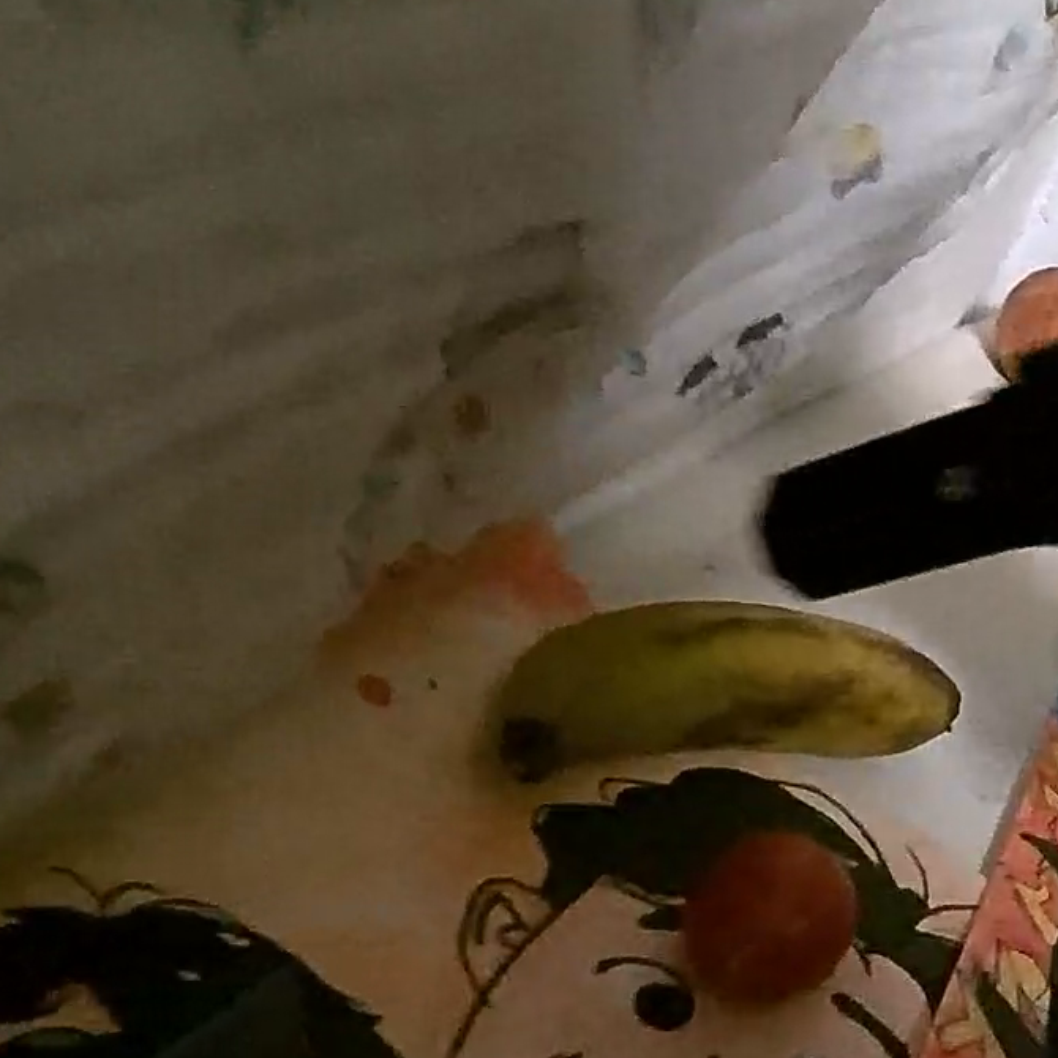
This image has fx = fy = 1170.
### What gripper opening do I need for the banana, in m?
0.030 metres

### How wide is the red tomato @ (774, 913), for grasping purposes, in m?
0.028 metres

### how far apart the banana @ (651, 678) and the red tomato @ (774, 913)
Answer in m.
0.052 metres

